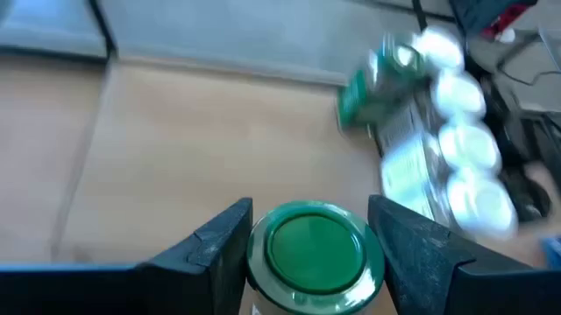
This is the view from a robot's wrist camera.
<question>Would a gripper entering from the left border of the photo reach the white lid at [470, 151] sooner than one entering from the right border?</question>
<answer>no</answer>
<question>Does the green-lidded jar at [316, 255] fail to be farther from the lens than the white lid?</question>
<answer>yes</answer>
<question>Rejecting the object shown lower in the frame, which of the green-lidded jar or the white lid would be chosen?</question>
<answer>the white lid</answer>
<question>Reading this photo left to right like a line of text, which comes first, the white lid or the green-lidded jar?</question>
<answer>the green-lidded jar</answer>
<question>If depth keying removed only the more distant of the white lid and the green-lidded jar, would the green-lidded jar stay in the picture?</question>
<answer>yes</answer>
